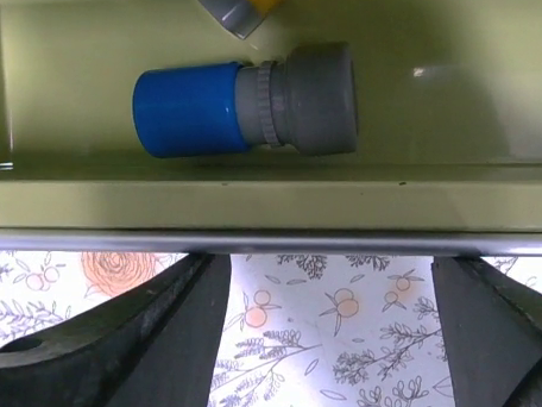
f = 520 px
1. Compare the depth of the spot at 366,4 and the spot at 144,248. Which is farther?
The more distant is the spot at 366,4.
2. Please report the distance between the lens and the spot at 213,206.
It's 0.112 m away.
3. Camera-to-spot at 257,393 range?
About 0.274 m from the camera.
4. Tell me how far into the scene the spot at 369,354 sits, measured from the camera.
It's 0.260 m away.
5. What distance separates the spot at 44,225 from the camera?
The spot at 44,225 sits about 0.120 m away.
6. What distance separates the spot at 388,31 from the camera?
The depth is 0.149 m.
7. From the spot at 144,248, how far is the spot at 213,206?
Roughly 0.021 m in a straight line.
